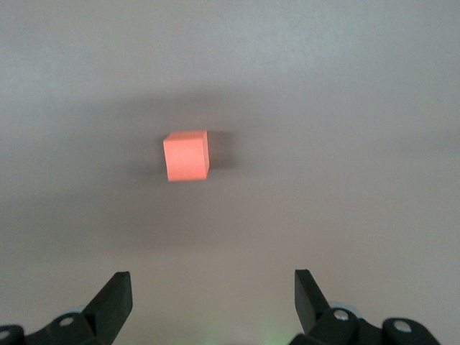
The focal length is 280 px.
[request] Tell me how far into the scene the orange block sits, measured from the camera.
[reply] Roughly 0.413 m
[request] What's the left-right separation from the fingertips to the orange block?
[reply] 0.055 m to the left
[request] tell me up or down in the wrist image to point at the orange block
[reply] Up
